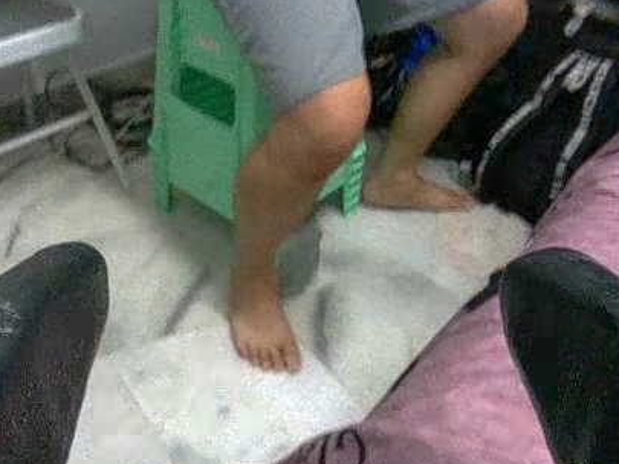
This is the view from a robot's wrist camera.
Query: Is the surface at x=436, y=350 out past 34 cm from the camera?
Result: yes
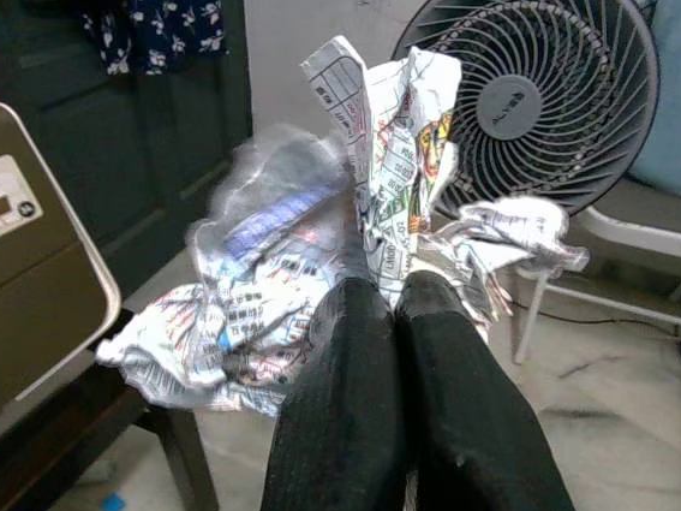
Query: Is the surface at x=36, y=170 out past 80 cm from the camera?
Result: no
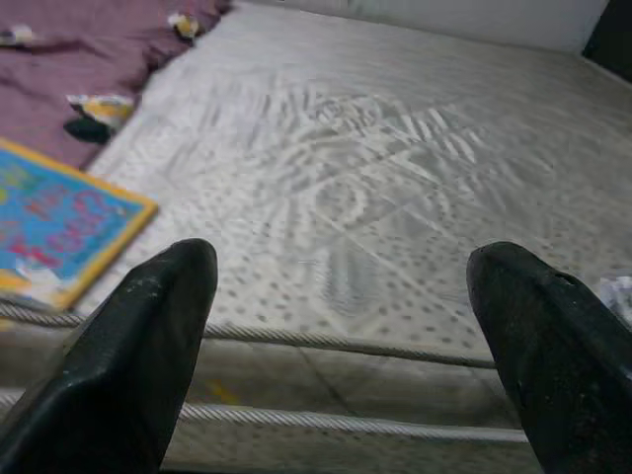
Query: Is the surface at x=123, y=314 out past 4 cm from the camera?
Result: yes
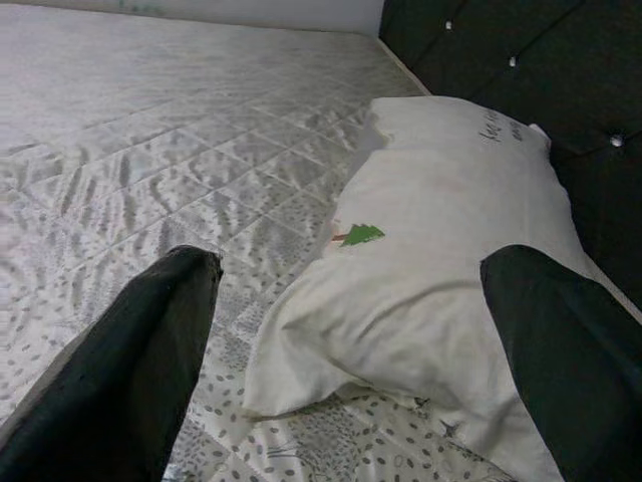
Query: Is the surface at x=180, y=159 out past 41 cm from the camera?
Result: yes
